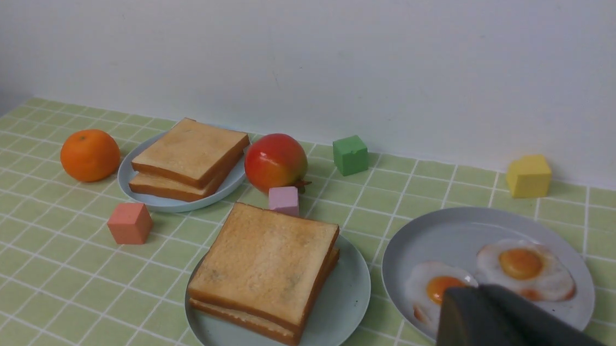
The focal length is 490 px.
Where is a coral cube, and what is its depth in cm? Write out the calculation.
Location: (129, 223)
Edge pixels: (107, 224), (153, 222)
Apparent size = sqrt((153 - 107)**2 + (224 - 222)**2) = 46 px
Physical size ~ 5.4 cm
Depth = focal length * physical size / apparent size = 490 * 5.4 / 46 = 57.5 cm
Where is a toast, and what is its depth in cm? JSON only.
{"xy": [187, 156], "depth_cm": 65.9}
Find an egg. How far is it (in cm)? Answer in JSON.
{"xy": [520, 266], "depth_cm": 47.8}
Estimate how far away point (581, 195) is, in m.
0.555
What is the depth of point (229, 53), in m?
0.679
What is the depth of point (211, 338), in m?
0.477
